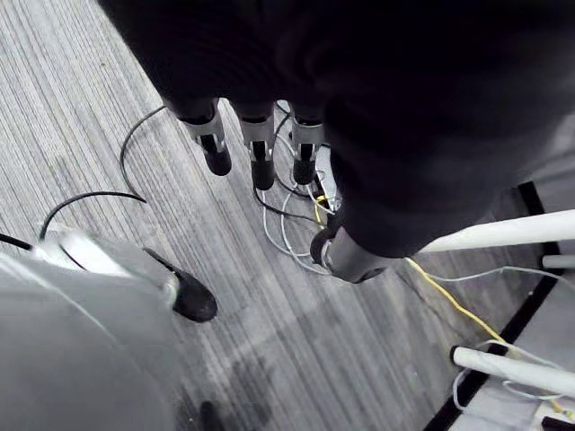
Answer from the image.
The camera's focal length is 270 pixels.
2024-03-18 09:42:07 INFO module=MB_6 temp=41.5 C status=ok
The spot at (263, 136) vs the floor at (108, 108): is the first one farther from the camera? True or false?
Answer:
false
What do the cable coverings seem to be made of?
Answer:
The cable coverings seem to be made of plastic or rubber.
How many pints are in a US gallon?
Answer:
There are 8 US pints in a US gallon.
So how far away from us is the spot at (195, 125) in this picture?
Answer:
The estimated depth of the spot at (195, 125) from the camera is 4.9 in.
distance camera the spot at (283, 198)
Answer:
As far as I can tell, the spot at (283, 198) is 27.9 in from the camera.
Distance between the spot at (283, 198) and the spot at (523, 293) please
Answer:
The estimated distance from the spot at (523, 293) to the spot at (283, 198) is 45.4 in.
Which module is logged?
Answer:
The logged module is MB_6.
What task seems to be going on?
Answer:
No clear task is visible; the robot's fingers are just held above a floor with cables on it.
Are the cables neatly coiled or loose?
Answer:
The cables are lying loose and tangled.
